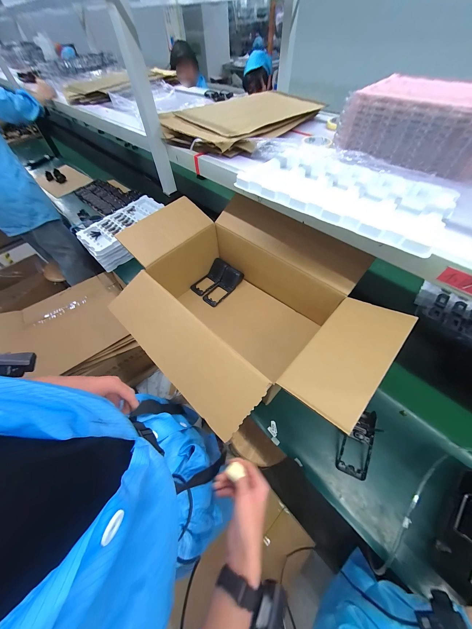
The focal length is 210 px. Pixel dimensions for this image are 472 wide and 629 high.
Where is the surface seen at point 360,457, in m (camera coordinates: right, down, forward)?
(0.343, 0.394, 0.574)

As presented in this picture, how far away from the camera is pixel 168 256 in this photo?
70.9 cm

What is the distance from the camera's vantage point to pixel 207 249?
809 mm

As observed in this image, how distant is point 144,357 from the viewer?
114.3 centimetres

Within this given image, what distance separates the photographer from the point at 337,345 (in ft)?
1.51

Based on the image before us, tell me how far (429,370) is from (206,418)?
85.8 centimetres

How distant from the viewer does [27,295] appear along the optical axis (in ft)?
5.30

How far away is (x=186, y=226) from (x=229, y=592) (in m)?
0.83

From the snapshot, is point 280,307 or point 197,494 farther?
point 280,307

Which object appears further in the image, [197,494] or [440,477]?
[440,477]

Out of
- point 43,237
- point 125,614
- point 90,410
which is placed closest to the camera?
point 125,614

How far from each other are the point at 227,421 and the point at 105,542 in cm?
30.4

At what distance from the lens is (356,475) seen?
0.56 meters

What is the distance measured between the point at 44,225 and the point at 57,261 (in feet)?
0.74

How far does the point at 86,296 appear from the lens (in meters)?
1.26

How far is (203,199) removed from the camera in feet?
5.42

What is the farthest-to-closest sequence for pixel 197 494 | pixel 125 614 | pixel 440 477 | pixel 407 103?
pixel 440 477 → pixel 407 103 → pixel 197 494 → pixel 125 614

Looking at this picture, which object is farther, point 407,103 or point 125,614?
point 407,103

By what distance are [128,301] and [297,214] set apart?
0.52 m

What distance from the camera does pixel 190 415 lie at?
0.60 metres

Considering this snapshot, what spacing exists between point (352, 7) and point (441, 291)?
1.07 metres

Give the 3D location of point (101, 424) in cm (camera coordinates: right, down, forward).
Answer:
(-20.1, 16.5, 31.1)

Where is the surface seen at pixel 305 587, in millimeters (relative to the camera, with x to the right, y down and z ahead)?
(288, 1128, 861)
